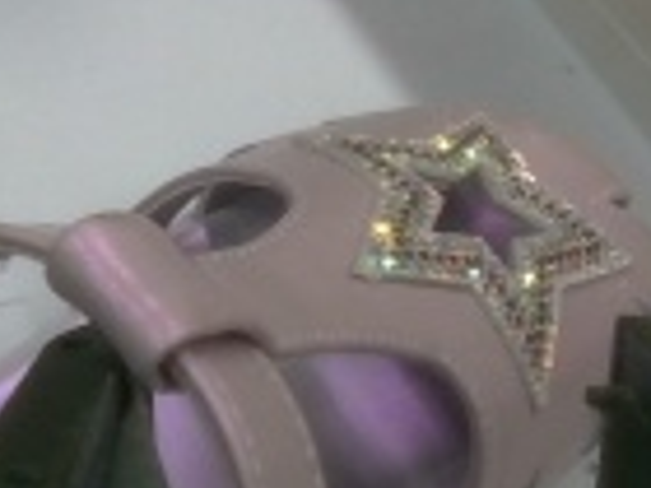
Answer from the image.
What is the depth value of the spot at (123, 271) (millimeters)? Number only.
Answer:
90
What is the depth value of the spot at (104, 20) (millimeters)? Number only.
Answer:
207
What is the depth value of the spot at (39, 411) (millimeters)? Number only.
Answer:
79
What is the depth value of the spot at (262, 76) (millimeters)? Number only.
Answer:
211
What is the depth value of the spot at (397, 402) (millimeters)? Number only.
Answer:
121
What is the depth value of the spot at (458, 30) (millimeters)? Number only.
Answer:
235
